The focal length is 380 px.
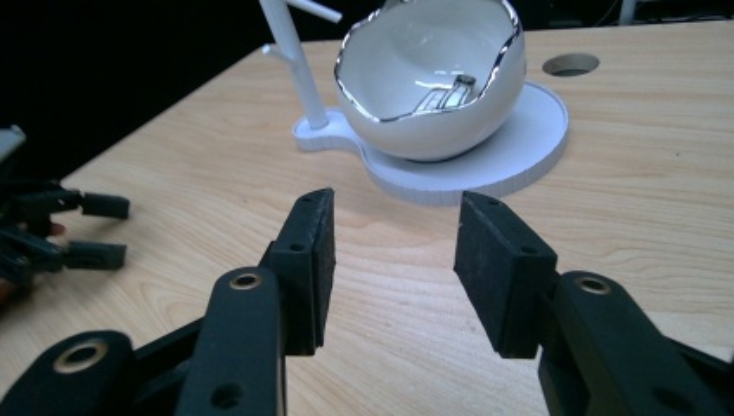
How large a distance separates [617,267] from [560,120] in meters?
0.130

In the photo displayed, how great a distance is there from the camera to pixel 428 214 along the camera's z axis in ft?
0.892

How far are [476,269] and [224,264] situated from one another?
0.244 m

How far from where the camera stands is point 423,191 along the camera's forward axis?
0.272 m

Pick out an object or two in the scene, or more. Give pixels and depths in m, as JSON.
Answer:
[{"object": "bowl", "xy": [433, 82], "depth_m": 0.318}]

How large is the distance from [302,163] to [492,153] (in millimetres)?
180

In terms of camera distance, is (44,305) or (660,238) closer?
(660,238)

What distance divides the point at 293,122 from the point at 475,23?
0.232m

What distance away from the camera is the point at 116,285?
1.016ft

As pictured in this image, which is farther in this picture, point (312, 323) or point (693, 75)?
point (693, 75)

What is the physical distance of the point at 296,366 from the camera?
0.213 metres

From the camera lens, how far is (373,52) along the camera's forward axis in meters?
0.309

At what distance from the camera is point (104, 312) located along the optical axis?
11.41 inches

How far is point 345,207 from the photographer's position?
30.3 cm

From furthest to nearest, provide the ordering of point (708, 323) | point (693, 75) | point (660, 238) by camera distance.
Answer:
point (693, 75) → point (660, 238) → point (708, 323)

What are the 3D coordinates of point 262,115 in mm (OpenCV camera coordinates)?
(-133, -118, 480)

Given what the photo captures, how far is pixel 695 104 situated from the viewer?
27.9 cm

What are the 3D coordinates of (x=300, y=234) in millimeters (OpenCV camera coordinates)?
(-14, 6, 82)
